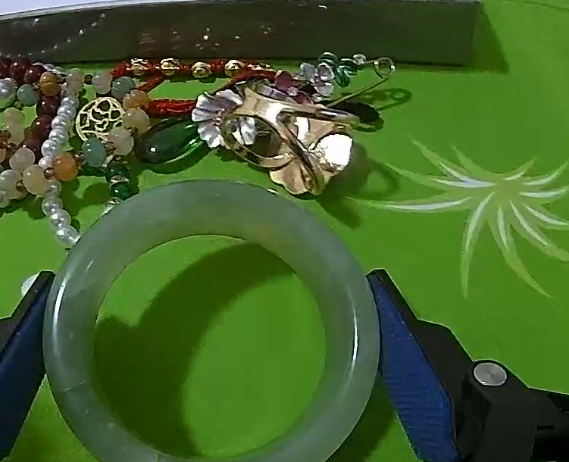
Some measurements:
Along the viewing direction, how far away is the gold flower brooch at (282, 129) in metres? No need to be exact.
0.14 metres
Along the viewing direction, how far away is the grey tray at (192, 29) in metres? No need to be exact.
0.17 metres
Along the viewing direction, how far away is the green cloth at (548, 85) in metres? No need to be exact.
0.17 metres
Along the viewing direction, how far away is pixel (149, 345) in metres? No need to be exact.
0.13 metres
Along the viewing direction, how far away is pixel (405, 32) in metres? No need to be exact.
0.17 metres
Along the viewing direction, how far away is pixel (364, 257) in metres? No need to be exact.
0.14 metres
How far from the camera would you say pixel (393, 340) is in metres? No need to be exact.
0.10 metres
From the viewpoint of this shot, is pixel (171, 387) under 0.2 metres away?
Yes
